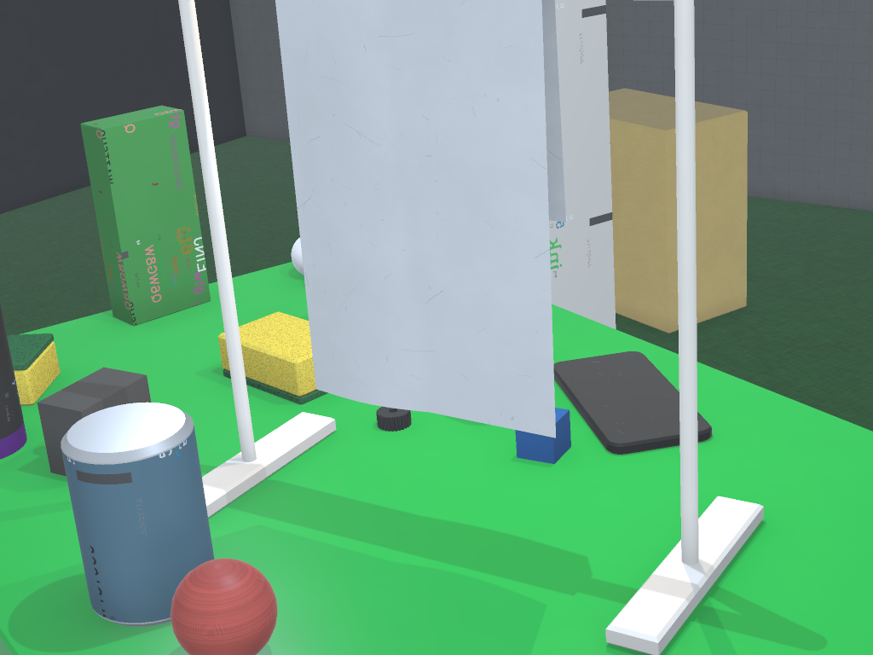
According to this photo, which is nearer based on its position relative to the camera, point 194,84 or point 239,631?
point 239,631

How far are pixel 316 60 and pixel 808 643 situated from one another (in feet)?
1.377

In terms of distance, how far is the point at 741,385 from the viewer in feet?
3.393

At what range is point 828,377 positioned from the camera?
3006mm

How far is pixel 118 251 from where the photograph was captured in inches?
48.51

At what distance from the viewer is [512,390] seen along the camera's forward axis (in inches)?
31.30

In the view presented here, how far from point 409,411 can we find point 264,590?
29.7 cm

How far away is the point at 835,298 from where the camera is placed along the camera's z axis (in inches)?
135.54

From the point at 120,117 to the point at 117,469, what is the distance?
0.558 metres

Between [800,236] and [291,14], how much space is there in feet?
10.879

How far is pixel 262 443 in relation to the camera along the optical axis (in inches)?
38.42

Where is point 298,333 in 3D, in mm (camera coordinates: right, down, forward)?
(-110, 5, 1102)

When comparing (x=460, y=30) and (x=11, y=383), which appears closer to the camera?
(x=460, y=30)

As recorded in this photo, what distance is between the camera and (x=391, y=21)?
76.0cm

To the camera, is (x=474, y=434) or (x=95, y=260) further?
(x=95, y=260)

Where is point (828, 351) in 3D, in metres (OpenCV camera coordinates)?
(0.887, 0.055, 3.137)

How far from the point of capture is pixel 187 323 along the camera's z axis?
4.105ft
